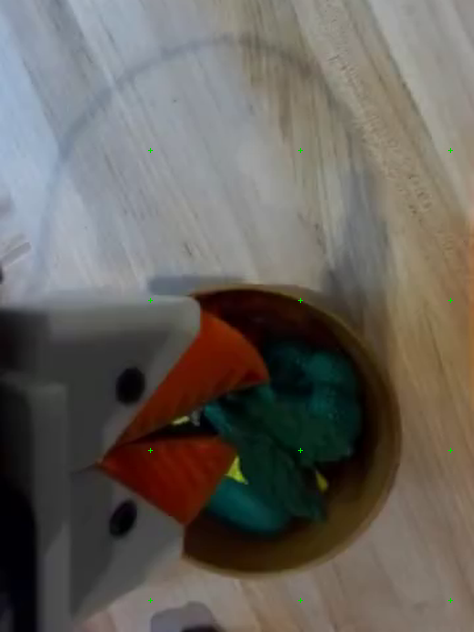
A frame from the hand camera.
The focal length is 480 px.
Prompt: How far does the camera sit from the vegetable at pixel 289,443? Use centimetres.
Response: 25 cm

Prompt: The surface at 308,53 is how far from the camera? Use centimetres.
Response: 32 cm

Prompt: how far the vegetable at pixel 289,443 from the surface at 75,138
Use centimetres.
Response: 24 cm

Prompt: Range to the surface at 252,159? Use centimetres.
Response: 32 cm

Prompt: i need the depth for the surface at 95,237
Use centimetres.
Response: 32 cm

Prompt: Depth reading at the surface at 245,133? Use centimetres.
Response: 32 cm

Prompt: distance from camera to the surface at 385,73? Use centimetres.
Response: 33 cm

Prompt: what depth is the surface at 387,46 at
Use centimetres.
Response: 33 cm

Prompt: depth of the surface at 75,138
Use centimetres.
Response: 31 cm

